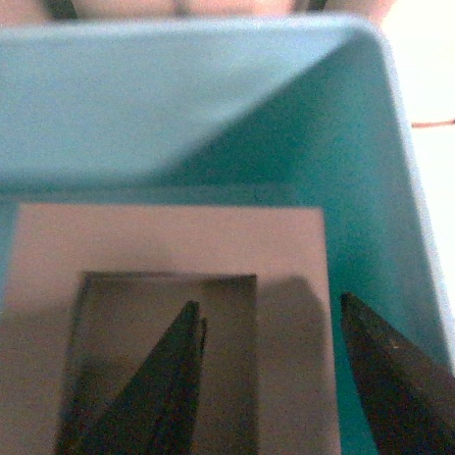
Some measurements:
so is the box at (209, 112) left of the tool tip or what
Yes.
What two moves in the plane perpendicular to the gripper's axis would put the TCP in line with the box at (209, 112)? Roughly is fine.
Left 1 cm, up 3 cm.
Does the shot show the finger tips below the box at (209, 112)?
Yes.
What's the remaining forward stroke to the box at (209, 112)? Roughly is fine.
About 7 cm.
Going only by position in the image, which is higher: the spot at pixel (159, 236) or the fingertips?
The spot at pixel (159, 236).
